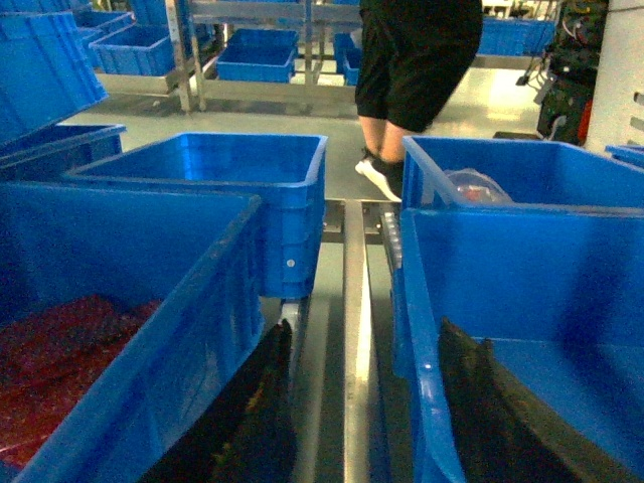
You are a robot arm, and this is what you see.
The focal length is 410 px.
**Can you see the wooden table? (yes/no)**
no

